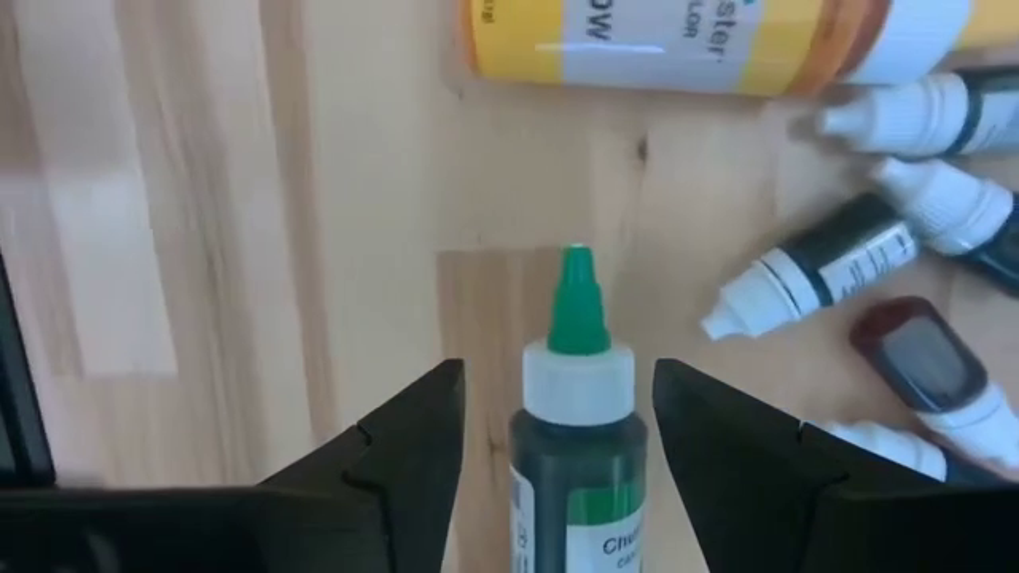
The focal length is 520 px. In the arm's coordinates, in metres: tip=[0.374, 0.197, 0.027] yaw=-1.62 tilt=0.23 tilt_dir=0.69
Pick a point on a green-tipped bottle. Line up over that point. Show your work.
Green-tipped bottle: pixel (577, 422)
Going straight down, the gripper lands at: (562, 368)
Gap right in the picture ≈ 0.004 m
Gap up in the picture ≈ -0.011 m
Picture right, in the arm's axes = (cos(yaw), sin(yaw)) = (cos(-1.62), sin(-1.62)) = (-0.049, -0.999)
Picture up, in the arm's axes = (-sin(yaw), cos(yaw)) = (0.999, -0.049)
Move = gap right × picture right + gap up × picture up = 0.004 × (-0.049, -0.999) + (-0.011) × (0.999, -0.049) = (-0.011, -0.003) m
Target = tip + move = (0.374, 0.197) + (-0.011, -0.003) = (0.363, 0.194) m
Length of the move = √((-0.011)² + (-0.003)²) = 0.011 m
Lined up before the move (within 0.02 m)? 0.011 < 0.02, so yes
